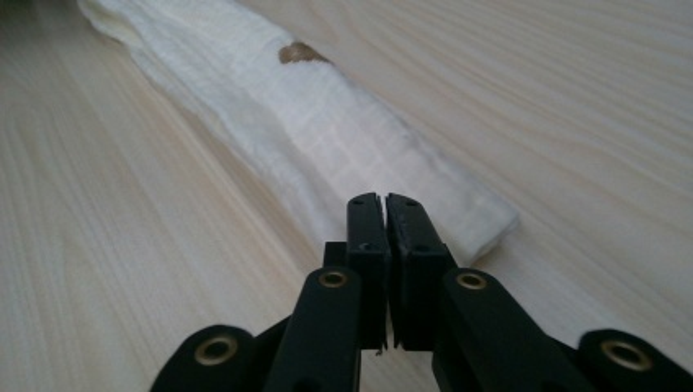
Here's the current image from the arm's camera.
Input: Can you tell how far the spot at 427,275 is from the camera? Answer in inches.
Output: I'd say 2.9 in.
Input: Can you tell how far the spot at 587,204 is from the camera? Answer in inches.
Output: I'd say 5.5 in.
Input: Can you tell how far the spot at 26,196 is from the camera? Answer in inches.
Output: I'd say 7.0 in.
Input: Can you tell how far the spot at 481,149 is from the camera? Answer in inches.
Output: I'd say 6.2 in.
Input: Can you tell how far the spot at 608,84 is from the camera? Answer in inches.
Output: I'd say 6.6 in.
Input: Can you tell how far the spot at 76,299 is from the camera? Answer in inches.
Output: I'd say 5.7 in.
